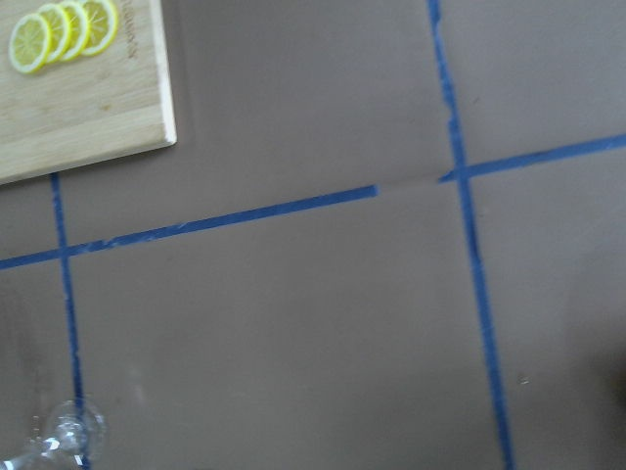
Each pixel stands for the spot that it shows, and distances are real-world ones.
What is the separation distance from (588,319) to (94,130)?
474 mm

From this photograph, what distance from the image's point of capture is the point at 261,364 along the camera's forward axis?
416 mm

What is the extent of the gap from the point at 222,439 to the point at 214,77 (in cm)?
34.2

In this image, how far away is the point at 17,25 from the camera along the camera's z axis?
0.463 m

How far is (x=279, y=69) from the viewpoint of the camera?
1.389 ft

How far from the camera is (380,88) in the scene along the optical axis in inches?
15.84

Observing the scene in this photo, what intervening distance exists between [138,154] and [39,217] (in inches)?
5.14

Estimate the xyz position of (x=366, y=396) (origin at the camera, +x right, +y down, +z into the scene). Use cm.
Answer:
(4.6, 14.2, 39.5)

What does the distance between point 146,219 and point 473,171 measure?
0.310 meters

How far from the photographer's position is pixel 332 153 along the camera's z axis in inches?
16.13

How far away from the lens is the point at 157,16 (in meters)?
0.438

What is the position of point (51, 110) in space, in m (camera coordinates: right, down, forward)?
(-0.265, -0.124, 0.455)

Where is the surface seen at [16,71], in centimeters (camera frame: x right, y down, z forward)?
(-30.9, -16.7, 46.6)

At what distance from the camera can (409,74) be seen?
39.7 cm

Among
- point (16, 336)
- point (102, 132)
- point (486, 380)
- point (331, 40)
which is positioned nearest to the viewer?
point (486, 380)

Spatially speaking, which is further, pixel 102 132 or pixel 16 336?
pixel 16 336

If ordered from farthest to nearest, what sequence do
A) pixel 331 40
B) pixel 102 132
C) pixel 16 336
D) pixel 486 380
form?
pixel 16 336, pixel 102 132, pixel 331 40, pixel 486 380

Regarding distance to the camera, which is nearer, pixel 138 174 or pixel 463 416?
pixel 463 416

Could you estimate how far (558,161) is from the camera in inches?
14.53

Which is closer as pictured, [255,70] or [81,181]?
[255,70]

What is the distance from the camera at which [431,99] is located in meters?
0.392

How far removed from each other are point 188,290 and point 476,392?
0.899ft

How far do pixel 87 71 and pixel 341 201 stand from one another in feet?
0.934
